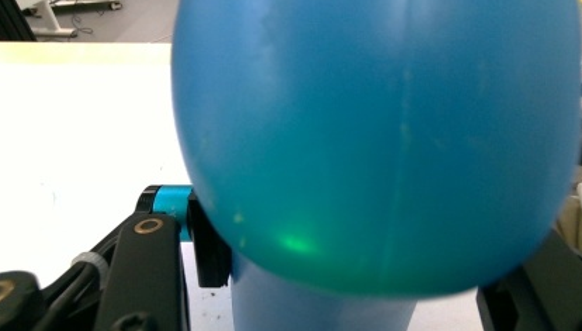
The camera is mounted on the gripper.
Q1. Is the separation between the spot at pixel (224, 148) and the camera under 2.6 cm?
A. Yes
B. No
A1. B. No

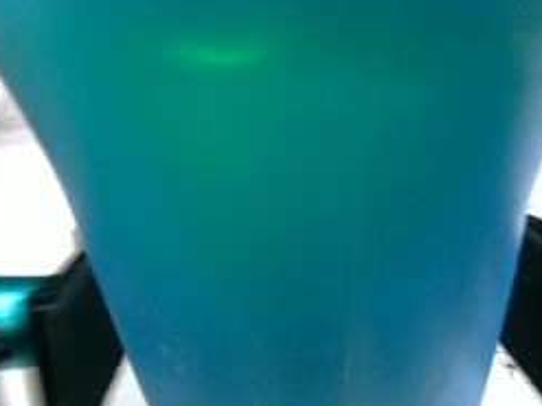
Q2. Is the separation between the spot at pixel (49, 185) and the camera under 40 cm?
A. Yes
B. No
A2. A. Yes

